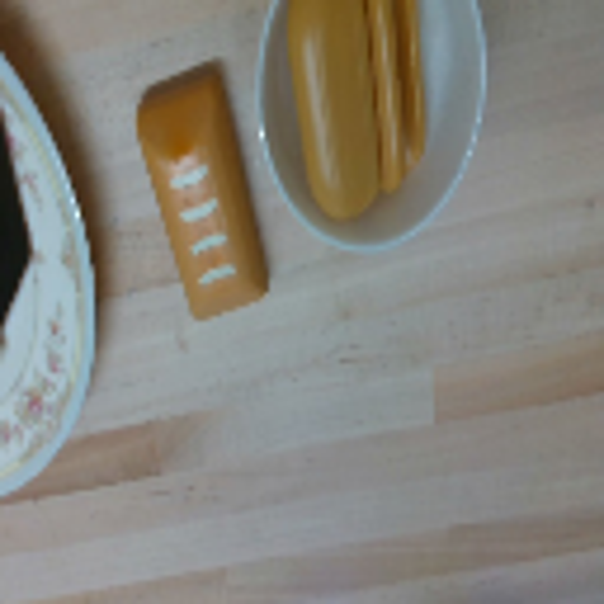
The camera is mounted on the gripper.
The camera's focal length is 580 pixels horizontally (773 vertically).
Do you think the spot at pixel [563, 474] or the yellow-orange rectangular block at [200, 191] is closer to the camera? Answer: It's the yellow-orange rectangular block at [200, 191].
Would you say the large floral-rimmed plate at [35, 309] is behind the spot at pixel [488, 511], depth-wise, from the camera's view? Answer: No
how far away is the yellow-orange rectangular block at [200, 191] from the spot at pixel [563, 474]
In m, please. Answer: The distance is about 0.287 m.
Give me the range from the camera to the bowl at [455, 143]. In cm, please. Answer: I'd estimate 30.6 cm.
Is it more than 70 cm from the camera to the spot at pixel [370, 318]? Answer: No
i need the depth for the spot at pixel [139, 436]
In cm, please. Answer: Roughly 39.3 cm.
